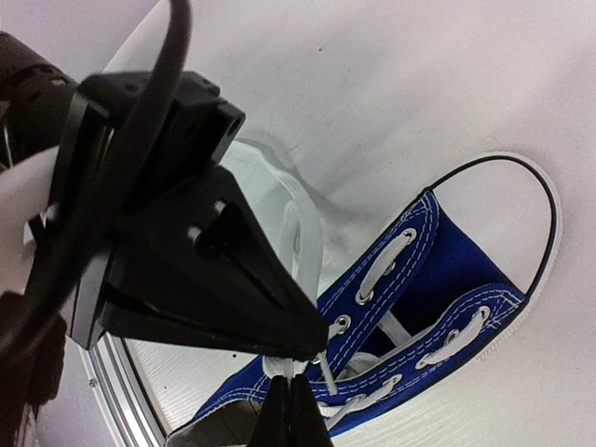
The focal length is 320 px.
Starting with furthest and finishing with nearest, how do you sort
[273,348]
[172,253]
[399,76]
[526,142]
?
[399,76]
[526,142]
[273,348]
[172,253]

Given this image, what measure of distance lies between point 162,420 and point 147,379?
44 mm

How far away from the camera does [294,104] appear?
0.24 m

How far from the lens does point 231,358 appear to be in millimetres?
229

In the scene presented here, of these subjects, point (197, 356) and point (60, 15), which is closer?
point (197, 356)

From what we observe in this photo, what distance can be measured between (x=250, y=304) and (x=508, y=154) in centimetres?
16.9

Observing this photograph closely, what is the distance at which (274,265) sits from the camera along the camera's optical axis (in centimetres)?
12.1

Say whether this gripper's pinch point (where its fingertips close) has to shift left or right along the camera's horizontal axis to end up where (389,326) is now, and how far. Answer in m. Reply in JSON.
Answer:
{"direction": "right", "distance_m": 0.041}

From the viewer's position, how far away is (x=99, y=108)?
0.06 metres

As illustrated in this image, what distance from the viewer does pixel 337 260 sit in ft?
0.66

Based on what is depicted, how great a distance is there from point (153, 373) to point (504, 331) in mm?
293

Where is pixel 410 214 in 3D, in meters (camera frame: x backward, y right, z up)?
(-0.148, 0.057, 0.005)

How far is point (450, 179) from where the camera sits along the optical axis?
5.64 inches

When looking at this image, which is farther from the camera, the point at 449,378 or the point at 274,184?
the point at 274,184

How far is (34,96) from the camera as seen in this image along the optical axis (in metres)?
0.08

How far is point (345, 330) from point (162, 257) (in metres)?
0.09

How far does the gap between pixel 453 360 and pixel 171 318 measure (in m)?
0.13

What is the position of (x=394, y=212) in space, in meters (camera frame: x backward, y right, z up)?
(-0.188, 0.063, 0.007)

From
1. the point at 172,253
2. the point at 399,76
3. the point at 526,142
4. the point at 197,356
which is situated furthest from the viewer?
the point at 197,356

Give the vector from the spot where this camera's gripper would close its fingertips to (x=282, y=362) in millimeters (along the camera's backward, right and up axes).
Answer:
(-18, -5, 0)

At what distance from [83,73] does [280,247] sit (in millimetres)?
491

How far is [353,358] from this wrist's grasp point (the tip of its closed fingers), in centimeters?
3.9

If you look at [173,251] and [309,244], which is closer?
[173,251]

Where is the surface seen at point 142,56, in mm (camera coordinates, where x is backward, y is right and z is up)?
(-374, -209, 235)

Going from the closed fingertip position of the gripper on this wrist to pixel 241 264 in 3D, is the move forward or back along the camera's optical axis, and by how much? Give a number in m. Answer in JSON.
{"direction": "forward", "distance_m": 0.031}

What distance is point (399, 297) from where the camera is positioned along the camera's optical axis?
138 mm

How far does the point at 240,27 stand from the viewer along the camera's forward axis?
283 mm
